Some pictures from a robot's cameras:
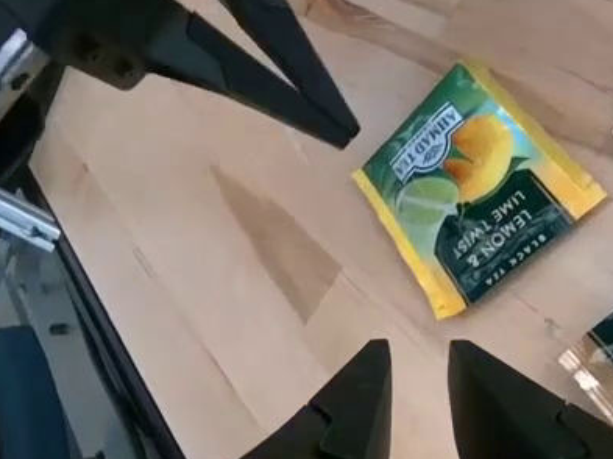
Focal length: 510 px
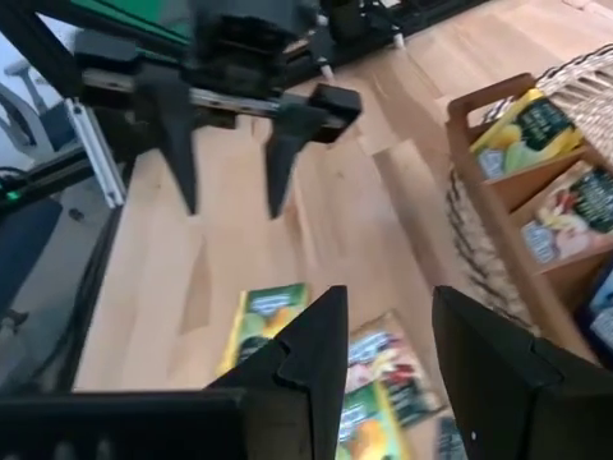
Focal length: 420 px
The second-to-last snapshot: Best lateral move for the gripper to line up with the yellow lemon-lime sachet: right.
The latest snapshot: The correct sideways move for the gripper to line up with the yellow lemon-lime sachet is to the right.
